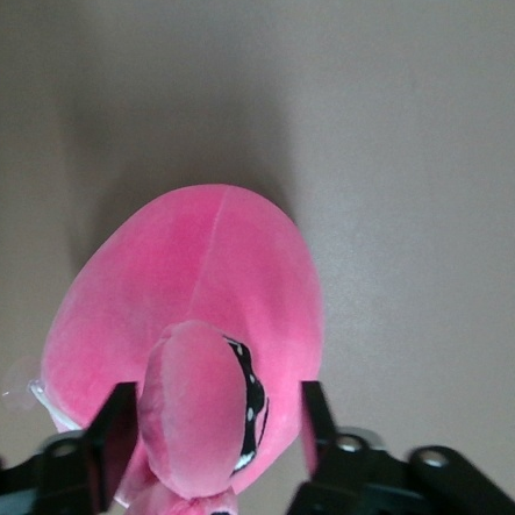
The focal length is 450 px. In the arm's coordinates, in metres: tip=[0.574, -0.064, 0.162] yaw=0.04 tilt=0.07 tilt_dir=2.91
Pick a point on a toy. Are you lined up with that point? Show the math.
Toy: at (194, 306)
Where the gripper would land: (218, 401)
Gap right in the image ≈ -0.014 m
Gap up in the image ≈ 0.028 m
Image right, in the arm's axes = (cos(yaw), sin(yaw)) = (cos(0.04), sin(0.04)) = (0.999, 0.040)
Image up, in the arm's axes = (-sin(yaw), cos(yaw)) = (-0.040, 0.999)
Move = gap right × image right + gap up × image up = -0.014 × (0.999, 0.040) + 0.028 × (-0.040, 0.999) = (-0.015, 0.027) m
New position = tip + move = (0.574, -0.064) + (-0.015, 0.027) = (0.559, -0.037) m
Distance to move = √((-0.015)² + 0.027²) = 0.031 m
Lined up (within 0.02 m)? 0.031 ≥ 0.02, so no
